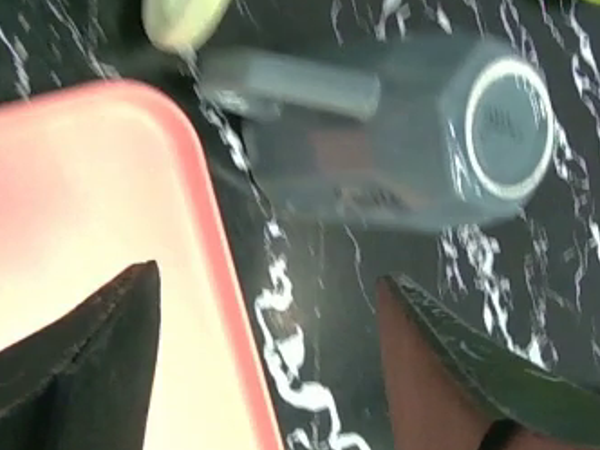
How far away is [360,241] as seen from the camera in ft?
1.168

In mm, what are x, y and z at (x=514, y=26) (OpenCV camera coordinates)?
(125, -116, 409)

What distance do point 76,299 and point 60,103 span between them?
0.248 feet

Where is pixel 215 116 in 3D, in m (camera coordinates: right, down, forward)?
(-0.037, -0.047, 0.304)

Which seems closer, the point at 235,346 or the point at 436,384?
the point at 436,384

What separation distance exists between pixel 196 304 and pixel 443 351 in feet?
0.704

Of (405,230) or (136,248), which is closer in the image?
(136,248)

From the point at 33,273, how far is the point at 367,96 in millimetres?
140

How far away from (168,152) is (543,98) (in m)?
0.146

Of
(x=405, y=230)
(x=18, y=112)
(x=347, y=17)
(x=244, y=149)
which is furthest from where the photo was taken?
(x=405, y=230)

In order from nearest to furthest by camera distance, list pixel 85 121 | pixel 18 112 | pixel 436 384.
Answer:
pixel 436 384 → pixel 18 112 → pixel 85 121

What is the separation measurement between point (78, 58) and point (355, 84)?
108mm

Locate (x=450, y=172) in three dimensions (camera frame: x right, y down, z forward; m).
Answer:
(0.050, -0.018, 0.235)

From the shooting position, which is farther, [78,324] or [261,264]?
[261,264]

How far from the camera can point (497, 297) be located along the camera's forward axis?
16.55 inches

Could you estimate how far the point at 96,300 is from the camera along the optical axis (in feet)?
0.391

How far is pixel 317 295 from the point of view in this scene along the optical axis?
344 mm

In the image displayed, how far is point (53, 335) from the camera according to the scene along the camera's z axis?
10.1cm

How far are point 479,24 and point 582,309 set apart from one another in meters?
0.204

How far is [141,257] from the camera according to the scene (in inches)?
11.28

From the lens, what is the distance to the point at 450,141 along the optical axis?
0.234m

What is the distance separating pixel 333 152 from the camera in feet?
0.888

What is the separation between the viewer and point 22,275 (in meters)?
0.260
